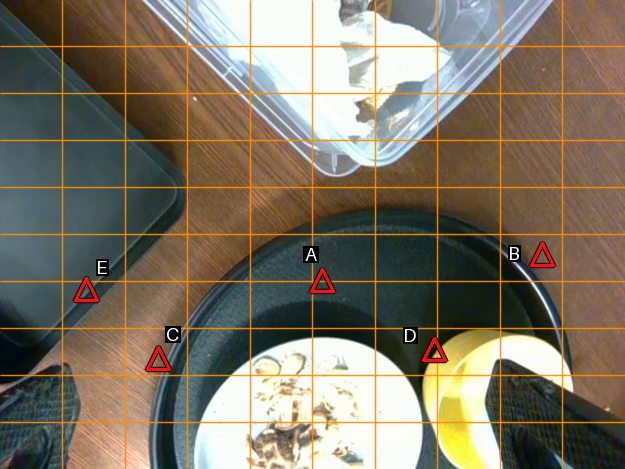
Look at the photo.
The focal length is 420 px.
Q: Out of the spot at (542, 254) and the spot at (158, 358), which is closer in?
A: the spot at (158, 358)
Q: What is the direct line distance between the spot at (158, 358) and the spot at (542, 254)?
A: 34.1 centimeters
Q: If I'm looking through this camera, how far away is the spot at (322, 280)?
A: 33.9 centimeters
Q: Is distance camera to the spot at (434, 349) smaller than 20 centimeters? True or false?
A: false
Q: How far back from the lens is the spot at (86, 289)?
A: 29.8 centimeters
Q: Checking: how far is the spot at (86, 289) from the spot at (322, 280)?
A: 17.7 centimeters
